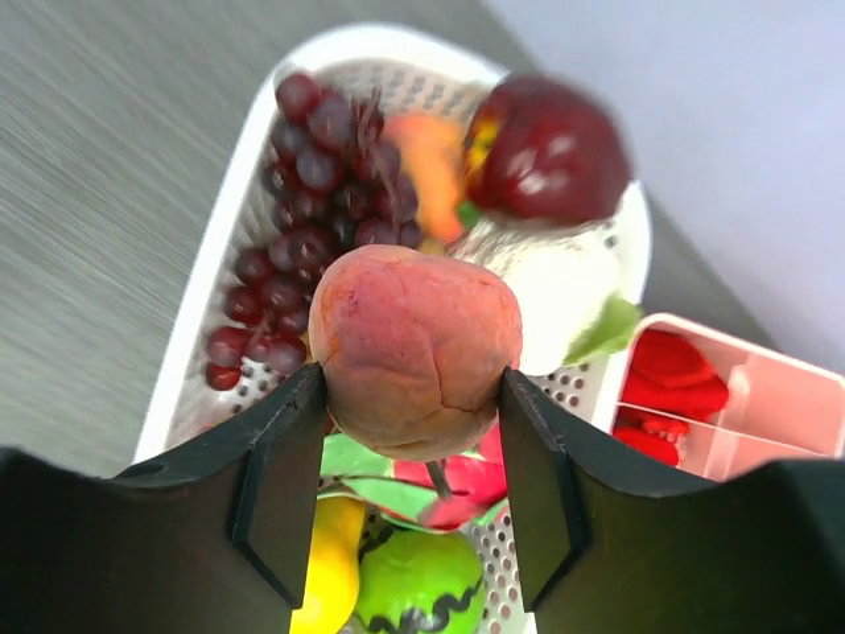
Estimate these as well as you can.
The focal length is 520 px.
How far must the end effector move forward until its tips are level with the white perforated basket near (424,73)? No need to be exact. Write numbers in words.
Eighteen centimetres

